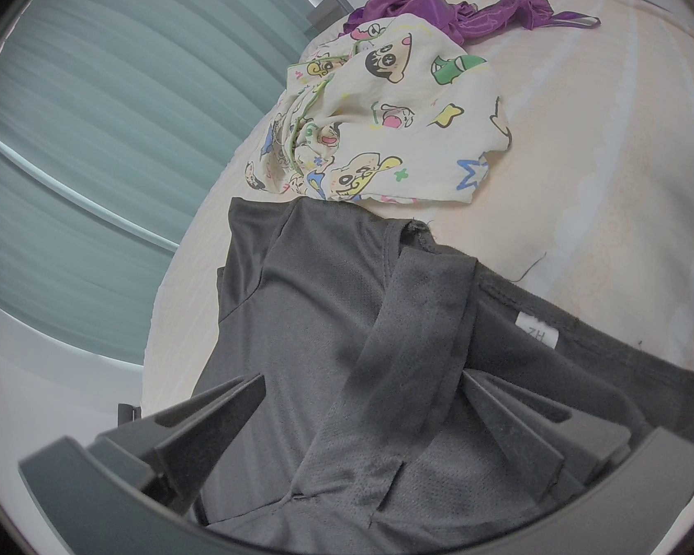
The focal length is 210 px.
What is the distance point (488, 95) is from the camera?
0.298ft

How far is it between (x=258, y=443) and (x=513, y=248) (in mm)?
225

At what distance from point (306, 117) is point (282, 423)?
0.876ft

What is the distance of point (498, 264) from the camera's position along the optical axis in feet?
0.303

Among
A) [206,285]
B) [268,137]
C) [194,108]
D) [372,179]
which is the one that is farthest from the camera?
[194,108]

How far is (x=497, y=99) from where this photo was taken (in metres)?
0.093

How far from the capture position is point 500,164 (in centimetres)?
10.4

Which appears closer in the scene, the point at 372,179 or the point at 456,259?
the point at 456,259

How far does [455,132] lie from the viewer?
0.093 m

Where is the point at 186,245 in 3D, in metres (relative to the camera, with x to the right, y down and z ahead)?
(-0.677, -0.130, 0.771)

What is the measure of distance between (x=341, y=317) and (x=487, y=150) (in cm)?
12.9

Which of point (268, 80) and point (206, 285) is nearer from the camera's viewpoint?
point (206, 285)

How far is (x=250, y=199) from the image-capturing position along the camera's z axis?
0.362m

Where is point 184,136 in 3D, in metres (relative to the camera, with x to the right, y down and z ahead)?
(-0.961, -0.806, 0.913)

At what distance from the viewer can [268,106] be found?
1037mm

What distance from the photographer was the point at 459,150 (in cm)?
9.2

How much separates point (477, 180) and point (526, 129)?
2.84 inches

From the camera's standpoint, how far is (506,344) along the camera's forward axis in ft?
0.247

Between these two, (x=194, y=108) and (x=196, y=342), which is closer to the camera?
(x=196, y=342)

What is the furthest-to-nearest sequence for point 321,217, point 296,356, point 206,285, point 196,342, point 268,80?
point 268,80 → point 206,285 → point 196,342 → point 321,217 → point 296,356

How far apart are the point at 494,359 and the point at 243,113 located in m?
1.527

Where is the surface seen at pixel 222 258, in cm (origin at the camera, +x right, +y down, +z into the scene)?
(-22.3, -3.2, 34.9)

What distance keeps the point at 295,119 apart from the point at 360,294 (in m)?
0.195
